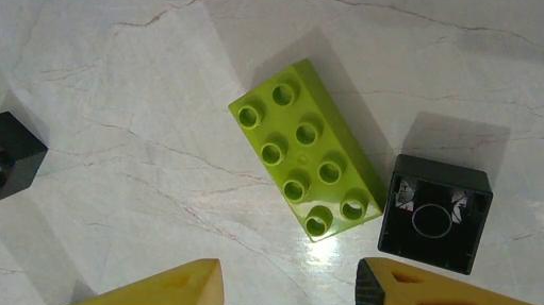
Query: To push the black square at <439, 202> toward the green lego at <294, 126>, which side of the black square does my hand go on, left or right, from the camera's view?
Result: right
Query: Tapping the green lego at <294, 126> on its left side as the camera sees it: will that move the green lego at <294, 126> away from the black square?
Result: no
